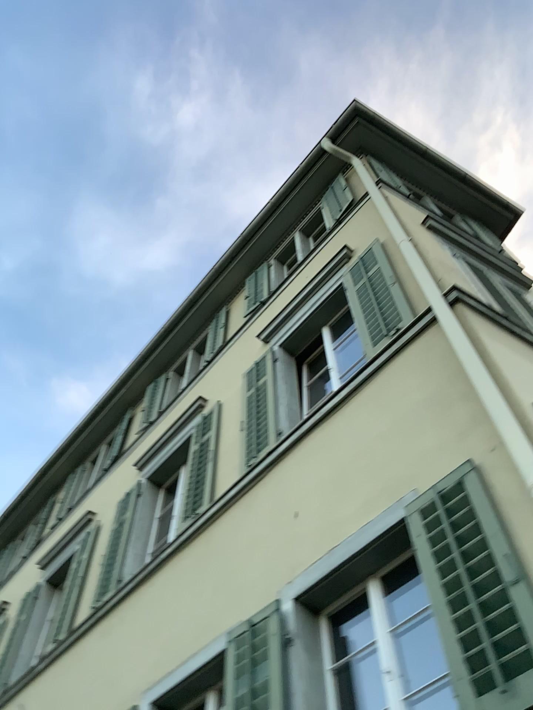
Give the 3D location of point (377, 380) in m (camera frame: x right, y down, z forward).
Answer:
(0.82, 0.23, 4.36)

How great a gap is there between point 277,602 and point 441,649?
1.28 metres

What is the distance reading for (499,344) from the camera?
3633 mm

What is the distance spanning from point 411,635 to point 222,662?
1281 millimetres

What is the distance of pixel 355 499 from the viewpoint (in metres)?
3.74

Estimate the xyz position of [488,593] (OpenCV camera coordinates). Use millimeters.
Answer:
(941, 1034, 2500)

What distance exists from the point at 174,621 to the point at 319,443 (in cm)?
170

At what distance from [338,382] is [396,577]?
1.55 meters

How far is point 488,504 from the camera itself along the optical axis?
282cm

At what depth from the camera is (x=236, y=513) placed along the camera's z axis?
4.93 metres

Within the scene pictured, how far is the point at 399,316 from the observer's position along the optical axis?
181 inches

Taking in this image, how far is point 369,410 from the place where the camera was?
4.20 metres

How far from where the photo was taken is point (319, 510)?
3.97 m

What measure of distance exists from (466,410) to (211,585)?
2375mm

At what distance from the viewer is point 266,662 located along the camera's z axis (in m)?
3.36

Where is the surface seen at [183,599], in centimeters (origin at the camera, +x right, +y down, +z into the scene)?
(-63, 191, 452)

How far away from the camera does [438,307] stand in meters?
4.09
